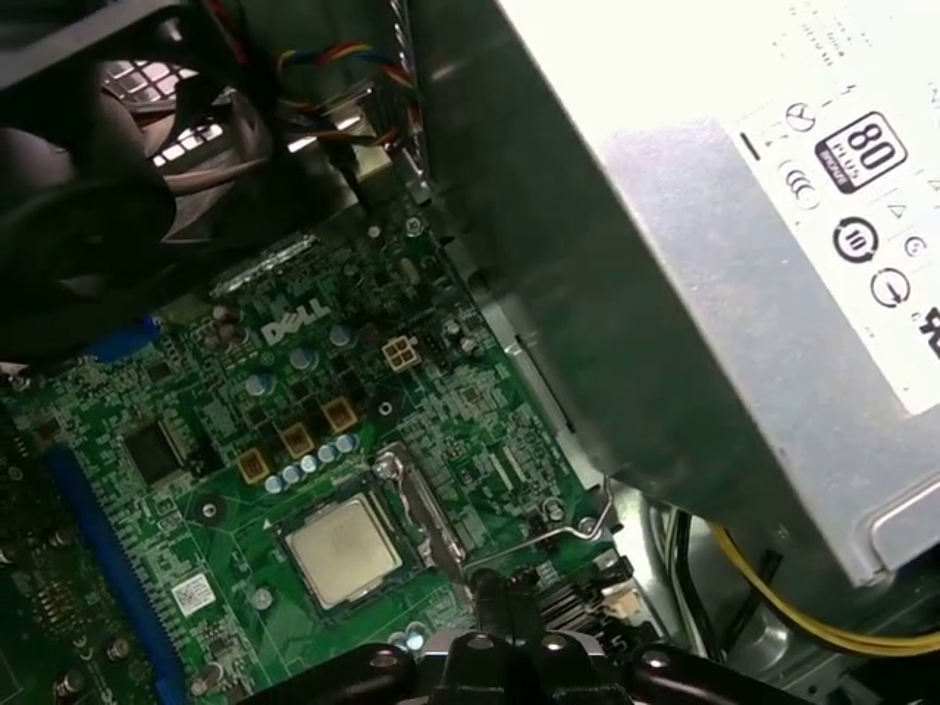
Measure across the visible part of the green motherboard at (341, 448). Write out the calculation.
Real size: about 15.9 cm
Edges: (134, 569), (505, 354)
Apparent size = sqrt((505 - 134)^2 + (569 - 354)^2) = 429 px
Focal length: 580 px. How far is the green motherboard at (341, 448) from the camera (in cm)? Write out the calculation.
Distance = focal length * real size / apparent size = 580 * 15.9 / 429 = 21.5 cm
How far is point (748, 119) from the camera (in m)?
0.083
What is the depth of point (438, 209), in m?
0.232
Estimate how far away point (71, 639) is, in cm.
17.3
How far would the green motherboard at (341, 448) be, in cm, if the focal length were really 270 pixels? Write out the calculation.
Distance = focal length * real size / apparent size = 270 * 15.9 / 429 = 10.0 cm
